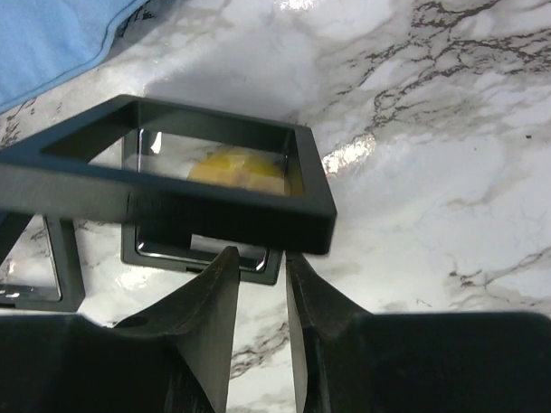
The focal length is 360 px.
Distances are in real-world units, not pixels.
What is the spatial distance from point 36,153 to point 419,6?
0.420 ft

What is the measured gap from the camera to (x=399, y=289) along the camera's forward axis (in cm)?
17.5

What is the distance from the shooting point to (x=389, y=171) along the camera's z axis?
15.0 centimetres

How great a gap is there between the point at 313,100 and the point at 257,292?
95 millimetres

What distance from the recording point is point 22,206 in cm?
6.8

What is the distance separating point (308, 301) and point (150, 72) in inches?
4.06

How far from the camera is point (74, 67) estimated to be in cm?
12.9

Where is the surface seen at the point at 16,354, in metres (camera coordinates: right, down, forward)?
(-0.023, 0.013, 0.032)

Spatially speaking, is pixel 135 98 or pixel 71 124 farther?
pixel 135 98

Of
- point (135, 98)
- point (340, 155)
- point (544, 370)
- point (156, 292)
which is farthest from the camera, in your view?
point (156, 292)

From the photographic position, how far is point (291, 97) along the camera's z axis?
13.7cm

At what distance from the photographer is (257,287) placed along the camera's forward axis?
0.174 m

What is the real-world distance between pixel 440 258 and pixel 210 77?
0.131 metres

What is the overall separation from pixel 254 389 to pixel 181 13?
7.57 inches

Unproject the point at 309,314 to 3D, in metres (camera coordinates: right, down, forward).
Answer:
(0.008, 0.024, 0.079)

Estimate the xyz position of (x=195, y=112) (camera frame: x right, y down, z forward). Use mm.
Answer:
(-28, -33, 125)

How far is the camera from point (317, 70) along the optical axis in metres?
0.133

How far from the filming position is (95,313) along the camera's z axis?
18.0cm

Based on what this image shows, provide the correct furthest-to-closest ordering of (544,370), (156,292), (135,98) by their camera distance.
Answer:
(156,292) → (135,98) → (544,370)

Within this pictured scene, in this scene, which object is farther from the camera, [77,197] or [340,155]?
[340,155]

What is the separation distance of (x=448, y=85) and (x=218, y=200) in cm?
11.3

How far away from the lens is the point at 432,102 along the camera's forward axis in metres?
0.139

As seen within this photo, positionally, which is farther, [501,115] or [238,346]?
[238,346]
